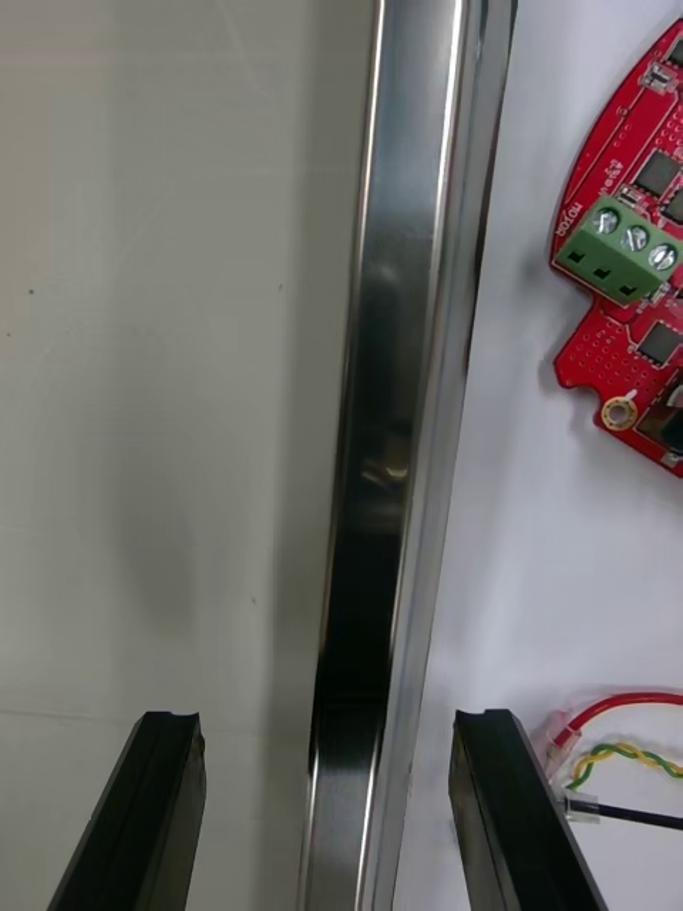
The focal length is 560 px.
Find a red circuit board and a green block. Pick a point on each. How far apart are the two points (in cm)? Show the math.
Red circuit board: pixel (633, 396), depth ≈ 9.9 cm
Green block: pixel (605, 264), depth ≈ 8.8 cm
Difference across the image ≈ 2.2 cm
Depth difference = 9.9 - 8.8 = 1.1 cm
Straight-line distance = √(difference across the image² + depth difference²) = √(2.2² + 1.1²) = 2.5 cm
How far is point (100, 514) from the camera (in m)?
0.113
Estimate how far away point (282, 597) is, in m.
0.116
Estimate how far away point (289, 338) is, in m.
0.104
